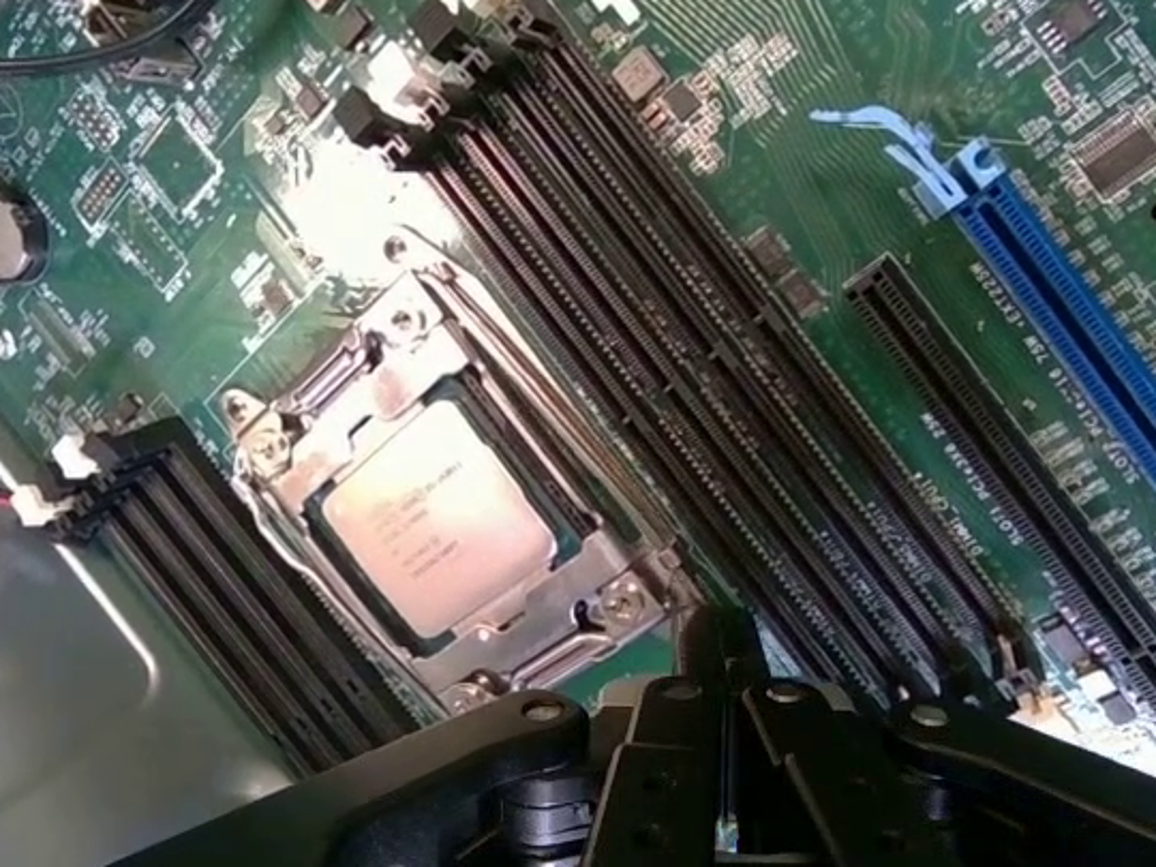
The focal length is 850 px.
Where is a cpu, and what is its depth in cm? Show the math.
Pixel: (435, 521)
Opposite edges: (378, 447), (496, 600)
Span in pixels = √((496 - 378)² + (600 - 447)²) = 193 px
True span ≈ 3.9 cm
Depth = focal length · true span / span in pixels = 850 · 3.9 / 193 = 17.2 cm
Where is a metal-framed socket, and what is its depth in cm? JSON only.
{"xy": [602, 591], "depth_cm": 16.4}
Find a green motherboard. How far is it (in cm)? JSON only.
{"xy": [857, 65], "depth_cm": 13.3}
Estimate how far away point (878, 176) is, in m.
0.136
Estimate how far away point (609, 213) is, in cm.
14.7
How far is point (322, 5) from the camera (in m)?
0.154
